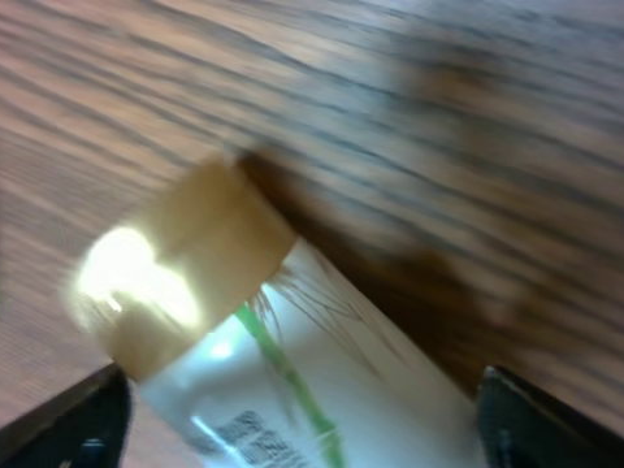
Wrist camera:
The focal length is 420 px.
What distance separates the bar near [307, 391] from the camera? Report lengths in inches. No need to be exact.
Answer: Estimated at 3 inches.
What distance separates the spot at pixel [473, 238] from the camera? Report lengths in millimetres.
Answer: The camera is 102 millimetres from the spot at pixel [473, 238].
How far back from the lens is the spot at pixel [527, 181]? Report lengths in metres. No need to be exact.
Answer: Somewhere near 0.09 metres.
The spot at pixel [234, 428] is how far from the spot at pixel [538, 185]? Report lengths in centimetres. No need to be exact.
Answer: About 8 centimetres, straight-line.
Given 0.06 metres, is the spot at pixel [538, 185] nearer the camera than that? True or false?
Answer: false
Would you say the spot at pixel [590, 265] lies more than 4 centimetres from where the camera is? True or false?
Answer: true
